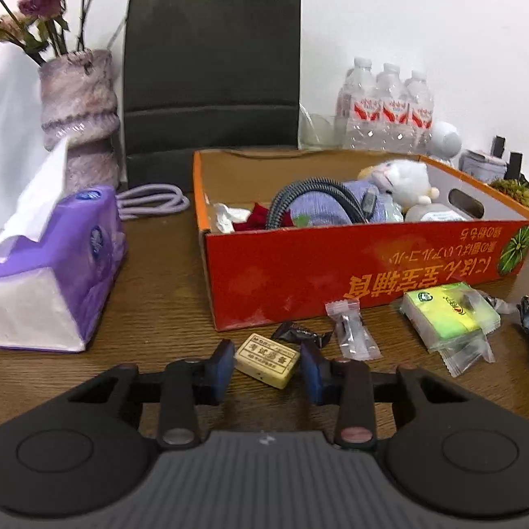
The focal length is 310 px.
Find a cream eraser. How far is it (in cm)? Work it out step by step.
Location: (267, 360)
Edge pixels: (257, 380), (274, 341)
Size in the image = sqrt((274 - 257)^2 + (380 - 341)^2) = 43 px
Physical size: about 2.4 cm
Distance = focal length * physical size / size in the image = 310 * 2.4 / 43 = 17.3 cm
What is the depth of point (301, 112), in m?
0.497
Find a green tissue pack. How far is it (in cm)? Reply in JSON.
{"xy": [449, 313], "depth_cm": 18.0}
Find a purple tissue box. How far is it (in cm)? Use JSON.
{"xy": [46, 273], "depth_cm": 13.4}
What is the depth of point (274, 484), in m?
0.045
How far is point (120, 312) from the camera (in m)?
0.207
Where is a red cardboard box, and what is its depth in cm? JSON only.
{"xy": [351, 265], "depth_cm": 18.4}
